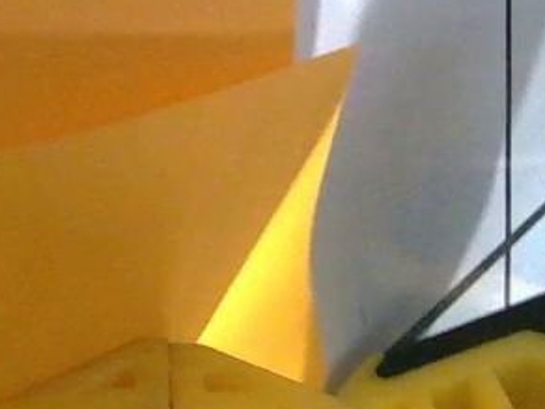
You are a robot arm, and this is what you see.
how far away is the surface at <116, 352> from the camera in this shot
Answer:
Approx. 88 millimeters.
how far away is the surface at <68, 90> from the camera in this shot
Answer:
Approx. 79 millimeters.
how far away is the surface at <280, 267> from the camera in this shot
Answer:
Approx. 114 millimeters.
how far away is the surface at <491, 290> from the camera in this shot
Answer:
Approx. 204 millimeters.
how far away is the surface at <342, 333> from the camera in this shot
Answer:
Approx. 143 millimeters.
how far away is the surface at <202, 230> from the camera in this shot
Answer:
Approx. 97 millimeters.
Does the surface at <344, 38> fall at a range of less than 290 millimeters from the camera?
Answer:
Yes.
